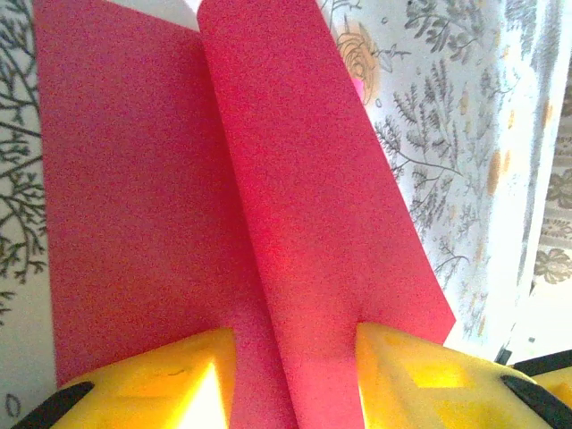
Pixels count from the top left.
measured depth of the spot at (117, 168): 2.7 in
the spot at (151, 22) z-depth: 2.7 in
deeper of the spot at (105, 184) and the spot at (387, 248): the spot at (387, 248)
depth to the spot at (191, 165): 3.2 in
